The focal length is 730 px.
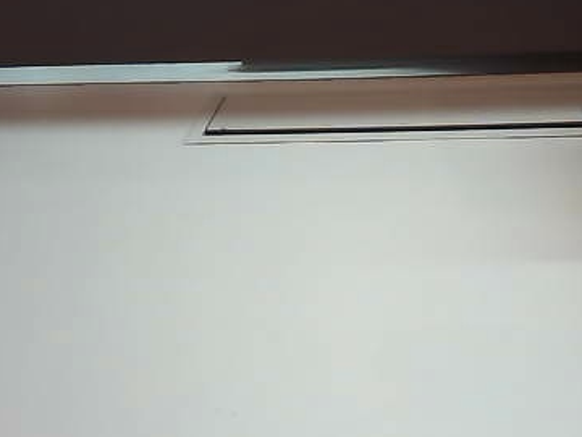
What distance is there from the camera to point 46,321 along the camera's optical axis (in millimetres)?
402

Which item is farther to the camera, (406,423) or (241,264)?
(241,264)

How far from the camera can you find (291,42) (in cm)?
72.1

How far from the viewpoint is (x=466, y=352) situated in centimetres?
34.3

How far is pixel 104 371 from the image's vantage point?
0.357m

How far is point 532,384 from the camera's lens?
31.7cm

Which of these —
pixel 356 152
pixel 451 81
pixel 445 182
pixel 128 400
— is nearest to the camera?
pixel 128 400

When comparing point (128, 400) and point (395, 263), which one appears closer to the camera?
point (128, 400)

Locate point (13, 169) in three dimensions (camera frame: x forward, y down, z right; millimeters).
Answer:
(595, -37, -214)

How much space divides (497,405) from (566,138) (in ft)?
1.026

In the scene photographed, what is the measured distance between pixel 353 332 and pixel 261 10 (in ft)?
1.408

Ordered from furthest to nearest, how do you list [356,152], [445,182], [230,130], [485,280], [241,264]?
[230,130]
[356,152]
[445,182]
[241,264]
[485,280]

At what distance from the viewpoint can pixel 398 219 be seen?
0.467m

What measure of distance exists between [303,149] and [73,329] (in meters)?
0.253

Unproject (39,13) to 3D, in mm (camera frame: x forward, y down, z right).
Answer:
(742, -193, -238)

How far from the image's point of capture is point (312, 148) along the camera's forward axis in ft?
1.916

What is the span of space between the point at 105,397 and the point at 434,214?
0.234 meters

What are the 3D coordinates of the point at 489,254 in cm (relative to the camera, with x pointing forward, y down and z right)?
(41.8, 2.1, 11.5)

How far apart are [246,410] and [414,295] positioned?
11.8 cm

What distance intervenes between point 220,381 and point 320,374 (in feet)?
0.154

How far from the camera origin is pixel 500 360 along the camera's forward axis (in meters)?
0.334

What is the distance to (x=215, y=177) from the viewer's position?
0.549 metres
